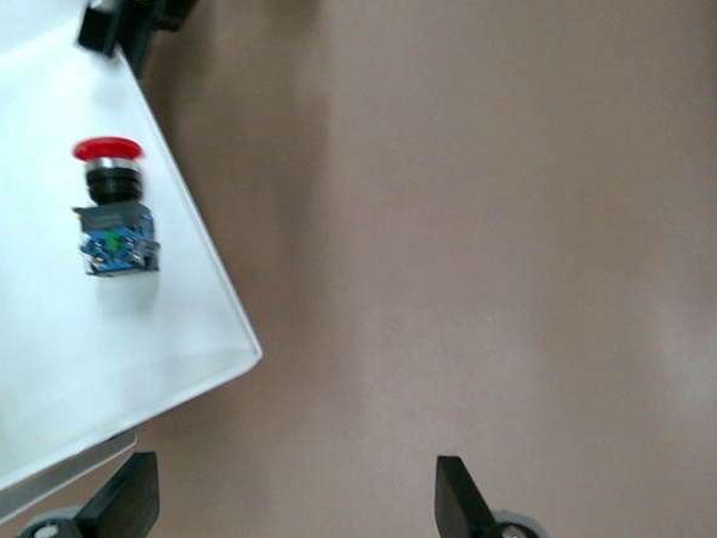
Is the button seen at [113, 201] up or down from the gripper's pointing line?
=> up
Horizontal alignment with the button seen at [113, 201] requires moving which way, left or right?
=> left
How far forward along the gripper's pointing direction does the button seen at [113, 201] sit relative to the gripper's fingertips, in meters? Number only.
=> 0.13
